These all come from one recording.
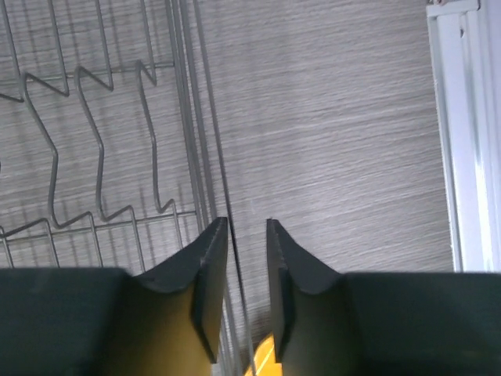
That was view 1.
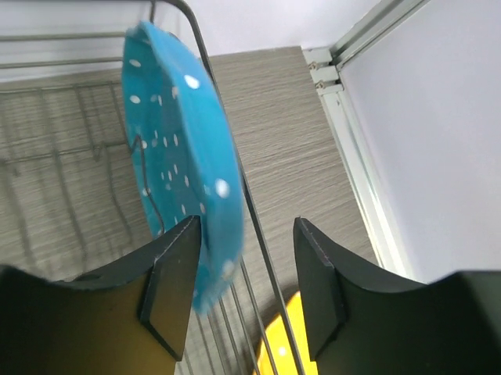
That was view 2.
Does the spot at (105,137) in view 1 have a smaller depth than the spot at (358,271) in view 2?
nope
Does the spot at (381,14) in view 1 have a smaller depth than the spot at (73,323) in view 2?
nope
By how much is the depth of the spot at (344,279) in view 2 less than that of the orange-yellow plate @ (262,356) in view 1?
19cm
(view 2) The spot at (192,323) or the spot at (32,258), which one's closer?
the spot at (32,258)
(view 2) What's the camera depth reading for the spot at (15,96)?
28cm
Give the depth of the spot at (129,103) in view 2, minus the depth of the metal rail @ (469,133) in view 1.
-5cm
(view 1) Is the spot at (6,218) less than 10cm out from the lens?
nope
